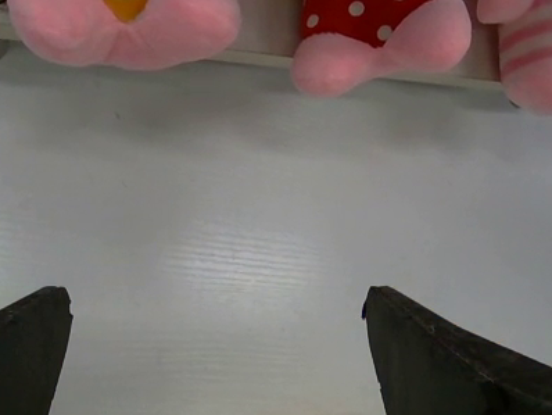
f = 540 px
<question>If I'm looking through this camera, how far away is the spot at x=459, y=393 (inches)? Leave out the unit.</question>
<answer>4</answer>
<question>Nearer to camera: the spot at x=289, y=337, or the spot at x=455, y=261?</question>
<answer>spot at x=289, y=337</answer>
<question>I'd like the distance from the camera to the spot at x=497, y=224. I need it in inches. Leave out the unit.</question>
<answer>20</answer>
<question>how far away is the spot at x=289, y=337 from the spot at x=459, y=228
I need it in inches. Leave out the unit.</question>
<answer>8</answer>
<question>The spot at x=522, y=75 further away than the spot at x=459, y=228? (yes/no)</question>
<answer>No.</answer>
